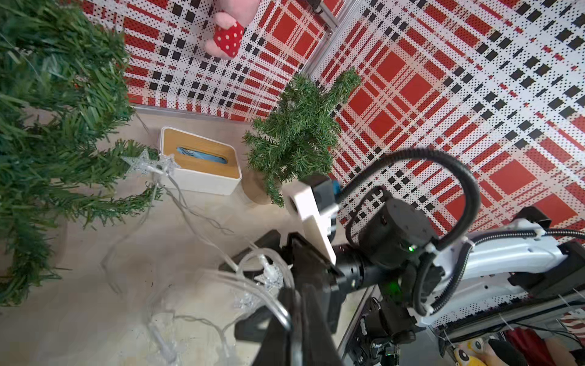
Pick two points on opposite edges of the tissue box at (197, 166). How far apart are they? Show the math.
Physical size ~ 13.4 cm
Edge pixels: (191, 190), (206, 137)
Apparent size = sqrt((206 - 191)**2 + (190 - 137)**2) = 55 px
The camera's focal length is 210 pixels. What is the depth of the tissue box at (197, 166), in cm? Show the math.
Depth = focal length * physical size / apparent size = 210 * 13.4 / 55 = 51.2 cm
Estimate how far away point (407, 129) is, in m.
0.708
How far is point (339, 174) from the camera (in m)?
0.864
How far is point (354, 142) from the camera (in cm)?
81.3
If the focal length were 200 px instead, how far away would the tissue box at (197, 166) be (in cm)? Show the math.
Depth = focal length * physical size / apparent size = 200 * 13.4 / 55 = 48.7 cm
